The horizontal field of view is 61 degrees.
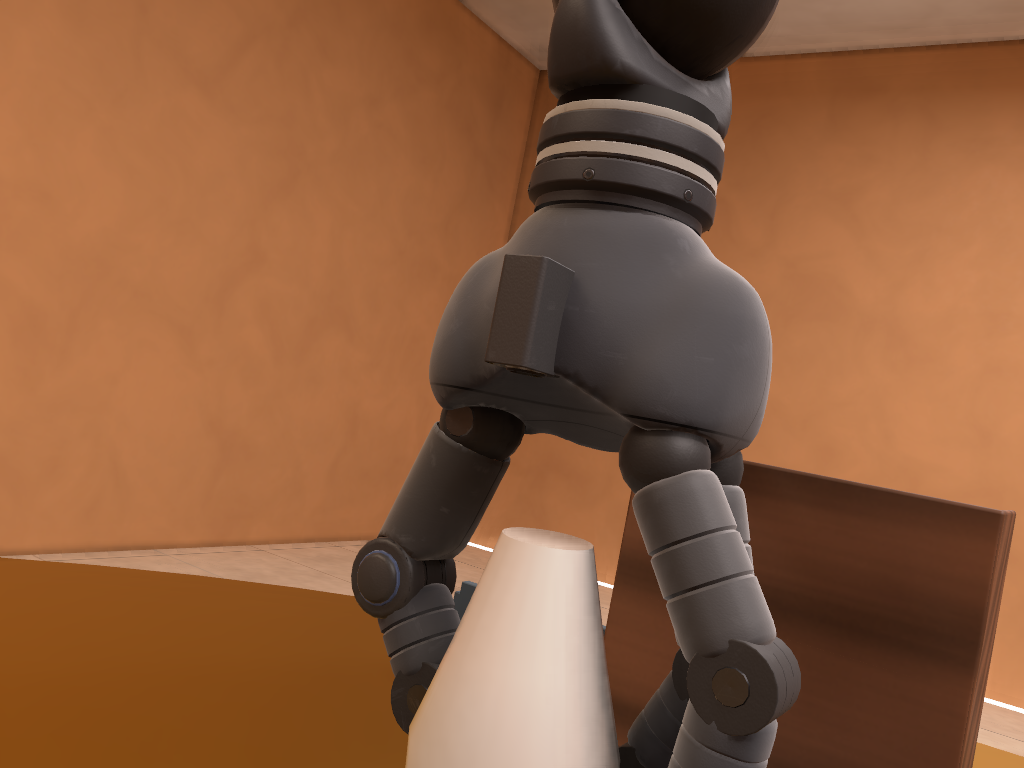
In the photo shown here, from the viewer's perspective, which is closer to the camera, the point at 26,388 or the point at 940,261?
the point at 26,388

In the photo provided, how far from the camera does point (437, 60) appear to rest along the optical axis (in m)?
5.04

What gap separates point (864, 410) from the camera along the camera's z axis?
4550 mm

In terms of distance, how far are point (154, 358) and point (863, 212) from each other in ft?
12.07

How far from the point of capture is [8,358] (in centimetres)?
326.3

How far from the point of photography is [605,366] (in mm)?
238

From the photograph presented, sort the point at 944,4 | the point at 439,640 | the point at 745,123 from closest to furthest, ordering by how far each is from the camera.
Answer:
the point at 439,640 < the point at 944,4 < the point at 745,123

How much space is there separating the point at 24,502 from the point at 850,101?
4.53 meters

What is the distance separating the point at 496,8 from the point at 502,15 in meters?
0.09

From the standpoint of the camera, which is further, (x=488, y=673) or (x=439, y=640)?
(x=439, y=640)

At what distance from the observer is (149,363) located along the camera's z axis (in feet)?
12.34

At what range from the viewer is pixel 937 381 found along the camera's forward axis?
438.3 centimetres

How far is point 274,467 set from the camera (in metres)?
4.45

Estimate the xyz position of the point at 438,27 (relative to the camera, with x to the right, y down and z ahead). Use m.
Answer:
(-0.427, -2.069, 5.007)

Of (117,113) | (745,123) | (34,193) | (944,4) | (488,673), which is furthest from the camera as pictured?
(745,123)

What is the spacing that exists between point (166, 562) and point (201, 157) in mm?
1783

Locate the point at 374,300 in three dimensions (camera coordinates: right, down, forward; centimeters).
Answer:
(-77.9, -47.3, 488.8)

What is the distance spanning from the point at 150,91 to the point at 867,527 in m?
3.88

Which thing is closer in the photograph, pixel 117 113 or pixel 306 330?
pixel 117 113

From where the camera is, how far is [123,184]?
3.54m

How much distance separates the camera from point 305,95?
4266mm

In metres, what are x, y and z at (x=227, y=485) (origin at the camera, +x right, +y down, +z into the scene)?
(-1.388, 0.495, 4.210)

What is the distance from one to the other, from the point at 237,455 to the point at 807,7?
3685 mm
